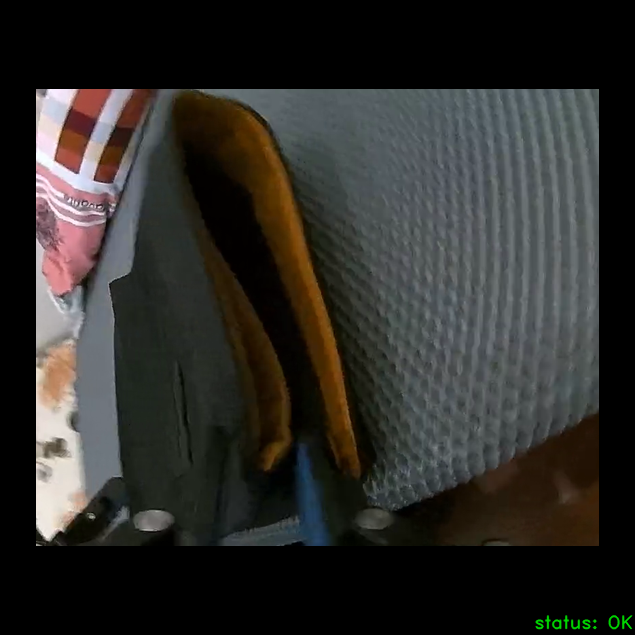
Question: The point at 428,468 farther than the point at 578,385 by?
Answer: about 3.5 centimetres

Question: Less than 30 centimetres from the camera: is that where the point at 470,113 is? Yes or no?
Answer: yes

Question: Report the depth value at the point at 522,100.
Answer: about 10.5 centimetres

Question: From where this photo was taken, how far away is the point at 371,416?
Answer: about 15.0 centimetres

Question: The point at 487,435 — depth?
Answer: about 11.2 centimetres

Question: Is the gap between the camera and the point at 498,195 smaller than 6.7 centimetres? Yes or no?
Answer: no

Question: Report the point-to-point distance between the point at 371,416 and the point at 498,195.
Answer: about 8.8 centimetres

